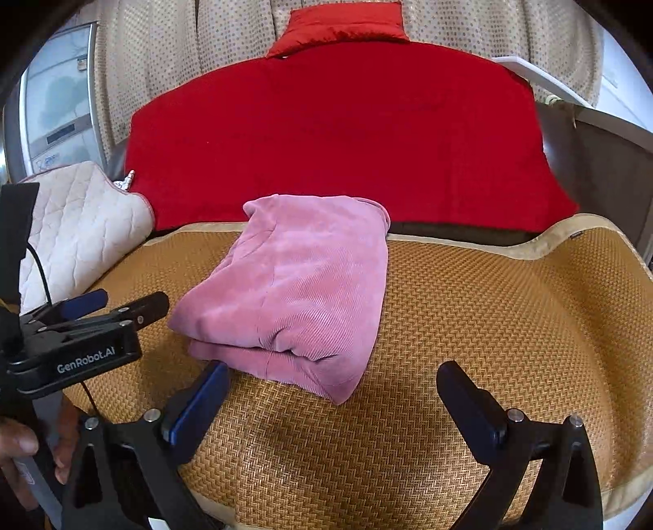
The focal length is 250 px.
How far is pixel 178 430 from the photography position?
2.56 inches

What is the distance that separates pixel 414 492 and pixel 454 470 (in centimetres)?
4.2

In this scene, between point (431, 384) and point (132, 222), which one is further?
point (132, 222)

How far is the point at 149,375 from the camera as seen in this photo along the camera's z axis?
255 millimetres

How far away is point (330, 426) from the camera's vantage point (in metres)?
0.212

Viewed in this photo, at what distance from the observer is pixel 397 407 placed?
0.725ft

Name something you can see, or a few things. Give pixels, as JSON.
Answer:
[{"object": "folded pink corduroy garment", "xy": [294, 285]}]

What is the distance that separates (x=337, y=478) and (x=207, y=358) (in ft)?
0.627

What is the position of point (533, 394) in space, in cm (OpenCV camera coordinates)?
(22.7, 12.2, 19.6)

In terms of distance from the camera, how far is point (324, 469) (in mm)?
180

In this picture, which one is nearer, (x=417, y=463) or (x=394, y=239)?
(x=417, y=463)

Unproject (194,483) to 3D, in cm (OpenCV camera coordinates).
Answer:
(-12.9, 18.8, 15.9)

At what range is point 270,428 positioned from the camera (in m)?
0.212

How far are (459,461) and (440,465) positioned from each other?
0.062 feet

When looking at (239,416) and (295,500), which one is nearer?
(295,500)

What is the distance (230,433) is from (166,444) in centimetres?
18.0

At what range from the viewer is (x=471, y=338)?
0.270 meters

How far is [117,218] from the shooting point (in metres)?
0.464
